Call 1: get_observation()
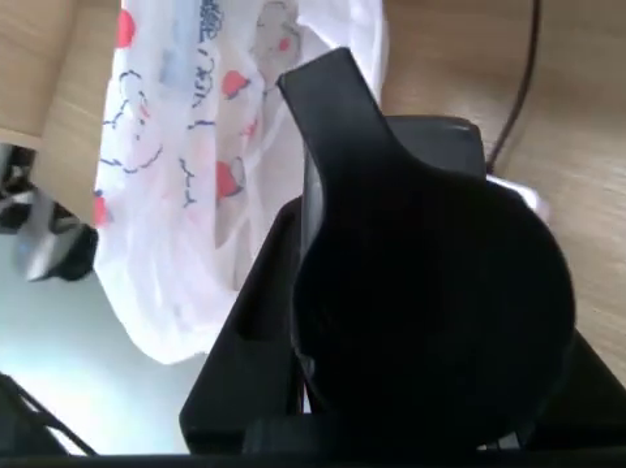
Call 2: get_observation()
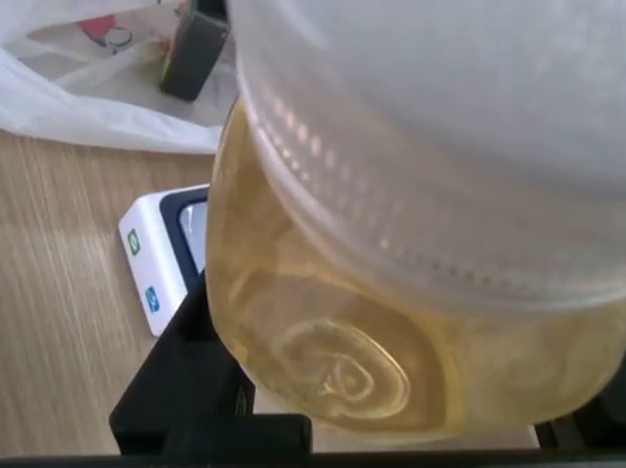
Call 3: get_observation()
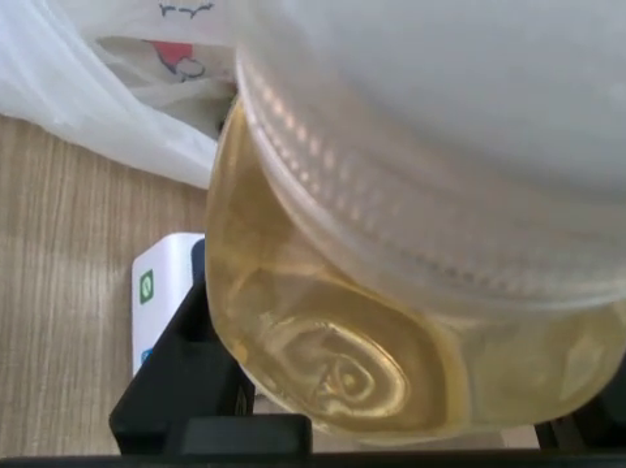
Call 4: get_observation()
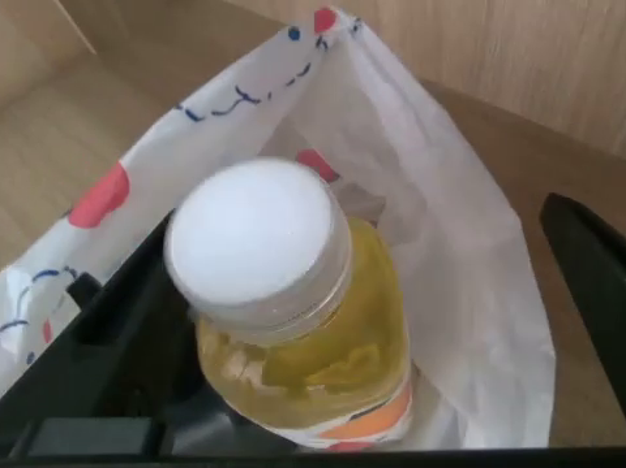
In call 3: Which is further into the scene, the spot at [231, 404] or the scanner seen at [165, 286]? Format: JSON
{"result": "scanner seen at [165, 286]"}

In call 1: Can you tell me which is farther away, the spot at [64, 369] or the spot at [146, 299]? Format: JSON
{"result": "spot at [64, 369]"}

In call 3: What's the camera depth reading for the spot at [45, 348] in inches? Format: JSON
{"result_in": 8.3}

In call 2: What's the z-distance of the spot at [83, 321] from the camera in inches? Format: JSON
{"result_in": 11.2}

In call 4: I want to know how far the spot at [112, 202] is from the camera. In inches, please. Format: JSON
{"result_in": 6.6}

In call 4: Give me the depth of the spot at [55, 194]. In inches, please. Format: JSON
{"result_in": 13.6}

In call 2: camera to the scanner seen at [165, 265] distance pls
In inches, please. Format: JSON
{"result_in": 10.7}

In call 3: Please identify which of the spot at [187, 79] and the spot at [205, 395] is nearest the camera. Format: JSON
{"result": "spot at [205, 395]"}

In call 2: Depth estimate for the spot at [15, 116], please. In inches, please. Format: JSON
{"result_in": 11.7}

